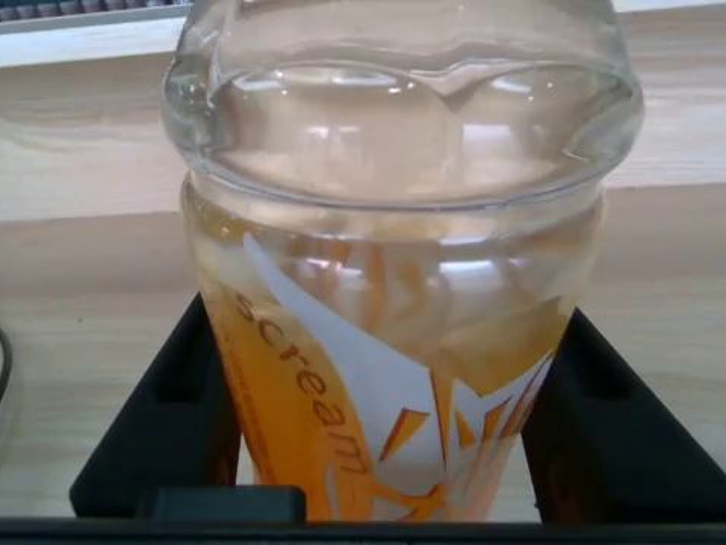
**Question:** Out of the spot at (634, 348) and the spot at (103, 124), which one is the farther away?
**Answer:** spot at (103, 124)

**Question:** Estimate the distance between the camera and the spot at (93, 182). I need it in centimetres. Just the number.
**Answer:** 43.2

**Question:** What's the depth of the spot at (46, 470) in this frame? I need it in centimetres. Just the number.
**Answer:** 22.7

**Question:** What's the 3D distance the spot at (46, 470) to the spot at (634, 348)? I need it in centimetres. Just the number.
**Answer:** 31.3

